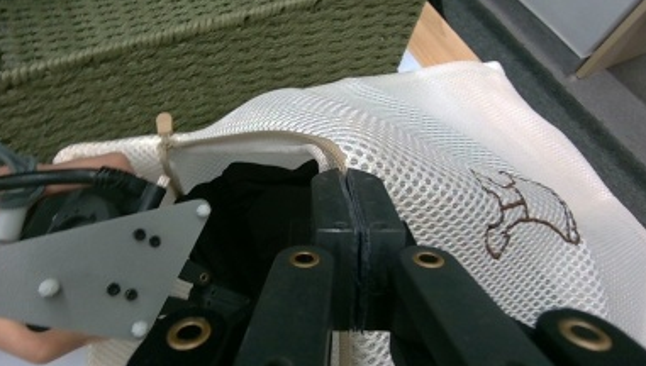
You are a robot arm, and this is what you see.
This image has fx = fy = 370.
The point at x=17, y=283 appears at a camera distance of 0.112 metres.
The point at x=470, y=4 sits 1.470 metres from the camera.
Of the point at x=611, y=131 and the point at x=423, y=302, the one with the larger depth is the point at x=611, y=131.
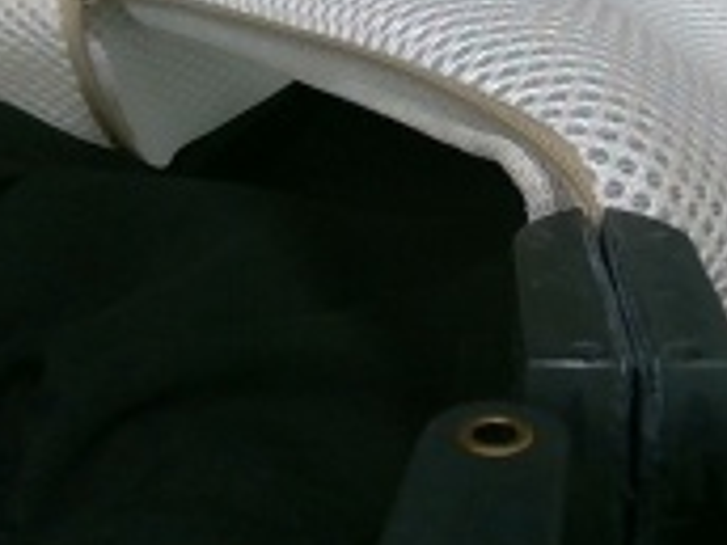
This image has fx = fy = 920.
The point at x=724, y=356 appears at a camera distance of 0.076 metres.
The point at x=57, y=19 sits 0.182 metres from the camera.
Of the point at x=695, y=542 and the point at x=420, y=52, the one with the larger depth is the point at x=420, y=52.
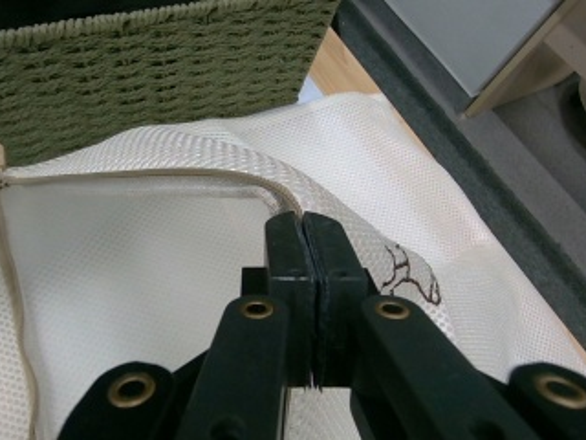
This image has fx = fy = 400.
The basket at x=107, y=83 appears at a camera distance of 0.249 metres.
The point at x=572, y=154 sits 1.516 metres from the camera.
Of the point at x=420, y=123 and the point at x=101, y=76, the one with the larger depth is the point at x=420, y=123.
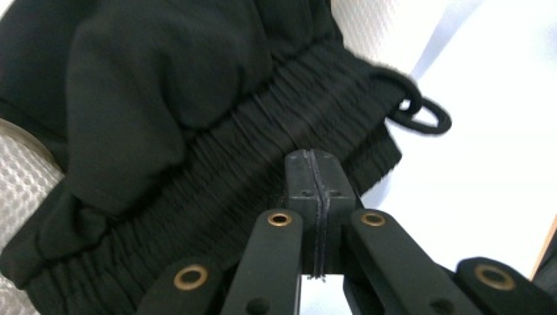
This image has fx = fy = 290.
The point at x=259, y=118 appears at a camera distance of 0.103 metres.
The gathered elastic waistband at x=217, y=163 sits 0.102 metres from the camera.
